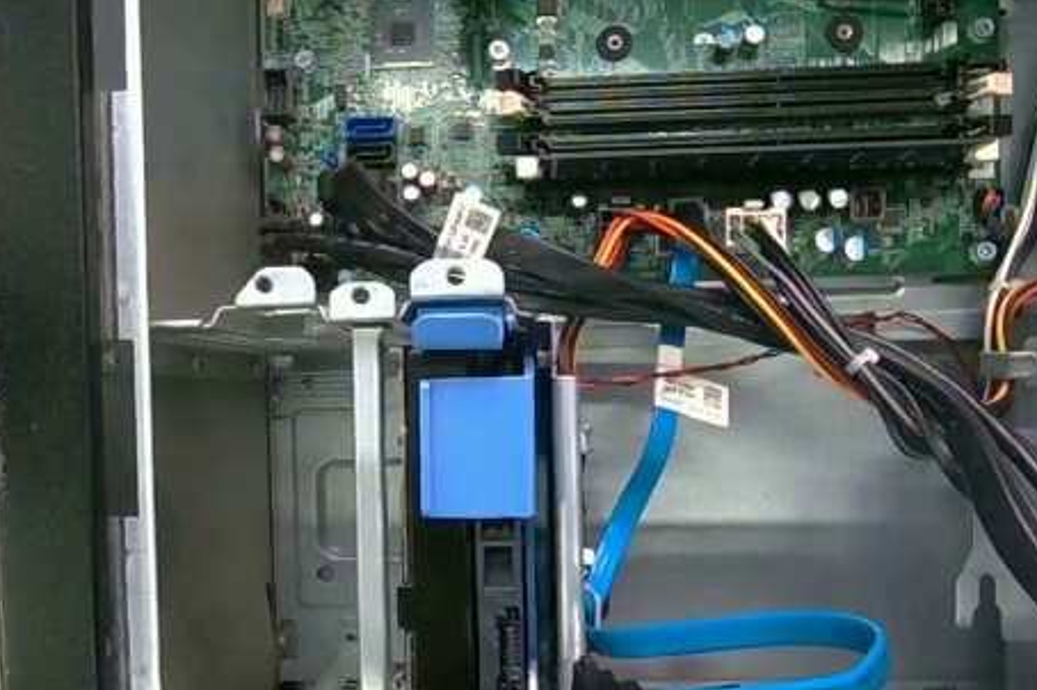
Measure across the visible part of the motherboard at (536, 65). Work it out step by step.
Physical size ≈ 24.1 cm
Edges: (266, 65), (999, 65)
Size in pixels = 999 - 266 = 733 px
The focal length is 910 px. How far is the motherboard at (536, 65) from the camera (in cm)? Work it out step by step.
Distance from the camera = focal length * physical size / size in pixels = 910 * 24.1 / 733 = 29.9 cm
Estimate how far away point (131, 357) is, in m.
0.164
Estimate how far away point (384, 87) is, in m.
0.312
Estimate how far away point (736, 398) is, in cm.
32.4
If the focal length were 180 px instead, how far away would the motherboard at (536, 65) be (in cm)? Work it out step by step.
Distance from the camera = focal length * physical size / size in pixels = 180 * 24.1 / 733 = 5.9 cm
